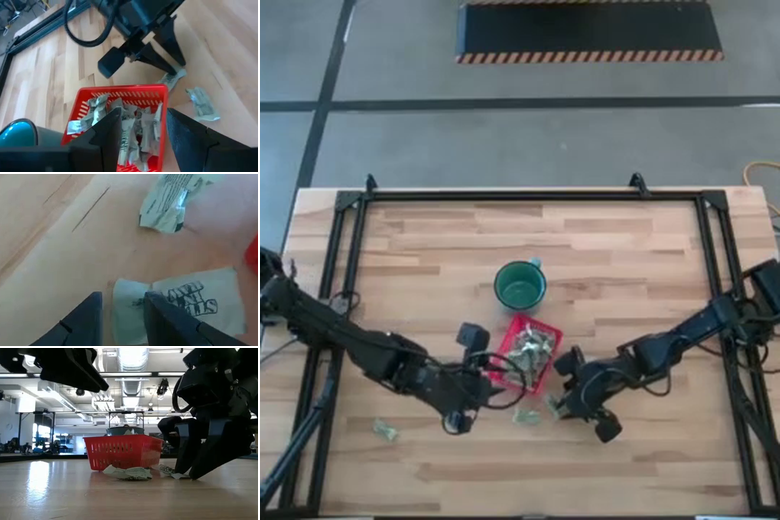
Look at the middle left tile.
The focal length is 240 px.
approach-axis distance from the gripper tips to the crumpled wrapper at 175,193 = 3.9 cm
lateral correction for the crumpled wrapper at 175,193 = Right
